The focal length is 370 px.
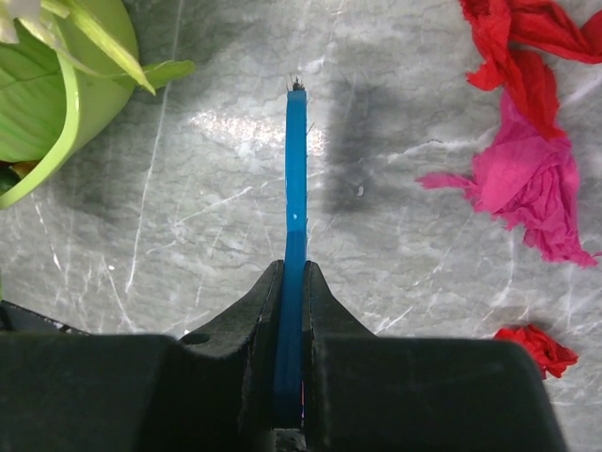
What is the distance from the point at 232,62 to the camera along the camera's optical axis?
0.24m

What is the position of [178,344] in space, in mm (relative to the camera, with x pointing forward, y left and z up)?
(36, 13, -12)

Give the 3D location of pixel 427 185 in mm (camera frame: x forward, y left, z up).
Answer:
(230, -74, 24)

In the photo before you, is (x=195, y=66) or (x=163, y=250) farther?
(x=163, y=250)

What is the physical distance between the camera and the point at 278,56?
22.4 centimetres

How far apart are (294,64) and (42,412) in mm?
223

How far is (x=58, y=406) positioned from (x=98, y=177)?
35.0cm

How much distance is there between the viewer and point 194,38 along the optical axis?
0.777 ft

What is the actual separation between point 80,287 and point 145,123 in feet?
0.85

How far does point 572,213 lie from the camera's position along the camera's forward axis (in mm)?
186

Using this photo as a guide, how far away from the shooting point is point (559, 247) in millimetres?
192

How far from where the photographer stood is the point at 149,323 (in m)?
0.42

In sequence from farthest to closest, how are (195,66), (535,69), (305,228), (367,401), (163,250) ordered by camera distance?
(163,250)
(195,66)
(535,69)
(305,228)
(367,401)

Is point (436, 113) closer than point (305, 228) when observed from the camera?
No

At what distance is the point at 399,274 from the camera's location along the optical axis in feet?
0.88

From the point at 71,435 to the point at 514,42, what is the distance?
211 millimetres

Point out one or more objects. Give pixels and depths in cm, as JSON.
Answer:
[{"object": "blue brush", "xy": [297, 169], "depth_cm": 14.7}, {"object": "pink tuft", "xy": [526, 188], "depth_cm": 19.9}]

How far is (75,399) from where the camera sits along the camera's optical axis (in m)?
0.03
